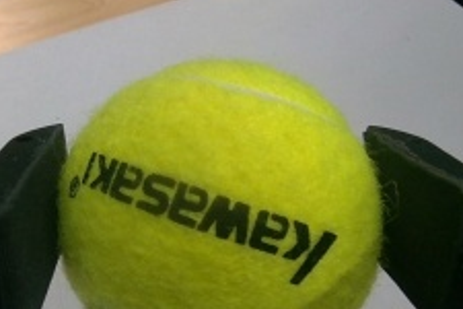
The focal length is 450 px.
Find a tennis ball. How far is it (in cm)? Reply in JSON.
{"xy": [219, 200], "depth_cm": 8.0}
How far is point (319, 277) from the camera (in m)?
0.083
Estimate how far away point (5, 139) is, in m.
0.307
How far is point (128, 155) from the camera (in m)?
0.085
